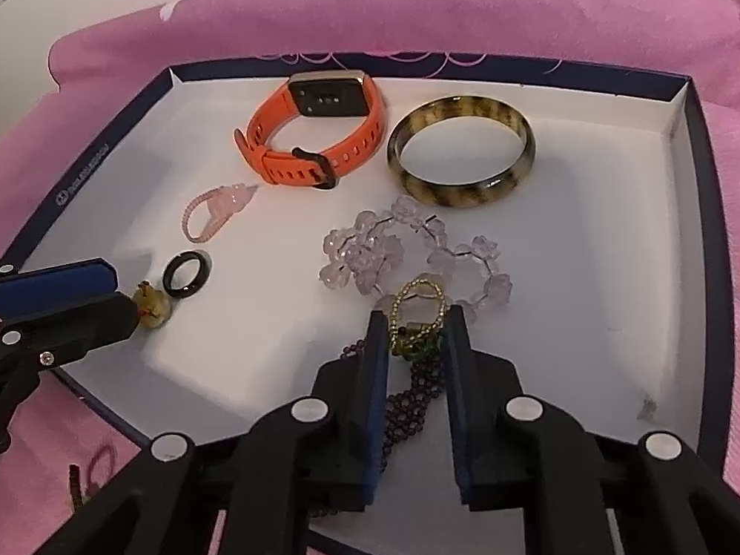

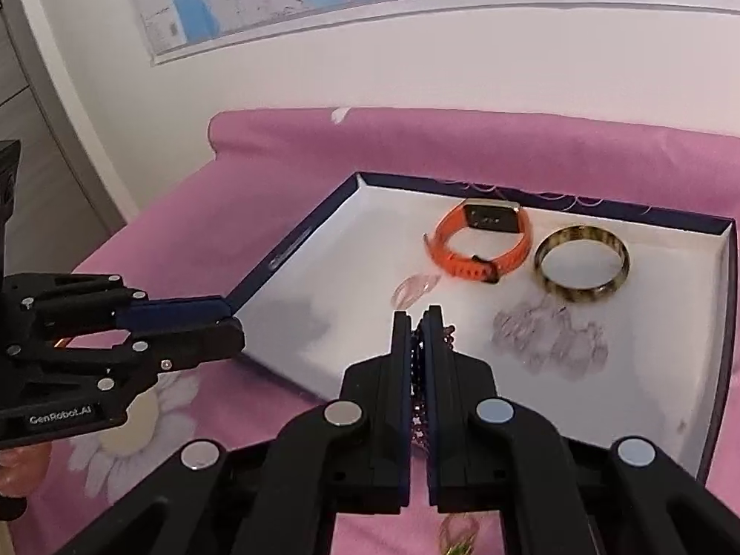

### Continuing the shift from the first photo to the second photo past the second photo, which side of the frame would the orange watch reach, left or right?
Right

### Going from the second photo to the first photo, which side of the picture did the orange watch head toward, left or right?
Left

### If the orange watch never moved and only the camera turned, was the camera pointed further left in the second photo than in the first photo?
Yes

